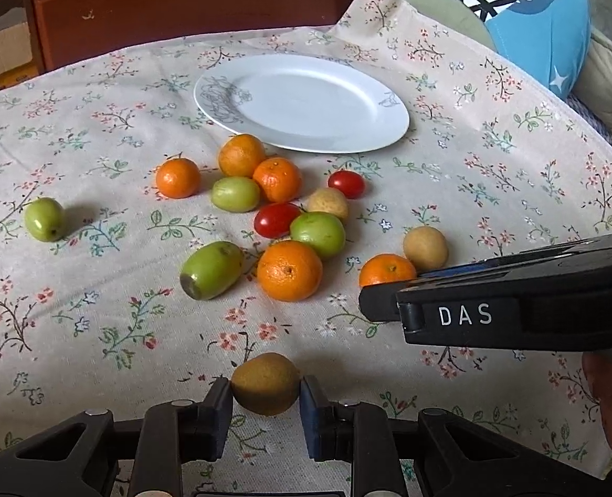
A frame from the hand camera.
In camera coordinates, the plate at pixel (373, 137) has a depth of 33.2 cm.
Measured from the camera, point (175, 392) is 17.1 cm away.
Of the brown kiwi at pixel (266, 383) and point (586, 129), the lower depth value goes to the brown kiwi at pixel (266, 383).
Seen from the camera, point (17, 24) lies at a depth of 38.7 cm.
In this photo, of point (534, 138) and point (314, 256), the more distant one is point (534, 138).
